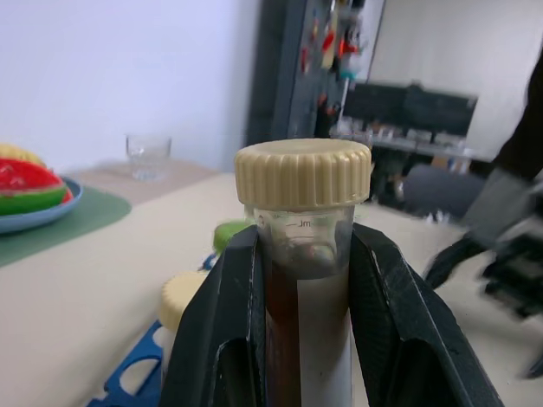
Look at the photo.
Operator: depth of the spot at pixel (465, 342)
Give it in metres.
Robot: It's roughly 0.058 meters from the lens.
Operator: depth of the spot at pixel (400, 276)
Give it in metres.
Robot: It's roughly 0.069 meters from the lens.
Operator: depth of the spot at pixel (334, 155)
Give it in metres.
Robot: It's roughly 0.073 meters from the lens.
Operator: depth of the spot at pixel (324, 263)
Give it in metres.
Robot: It's roughly 0.080 meters from the lens.
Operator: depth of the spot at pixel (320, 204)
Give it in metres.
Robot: It's roughly 0.074 meters from the lens.
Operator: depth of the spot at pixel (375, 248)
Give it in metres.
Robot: It's roughly 0.077 meters from the lens.
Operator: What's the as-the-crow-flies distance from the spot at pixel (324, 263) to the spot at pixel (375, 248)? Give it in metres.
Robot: I'd say 0.012 meters.
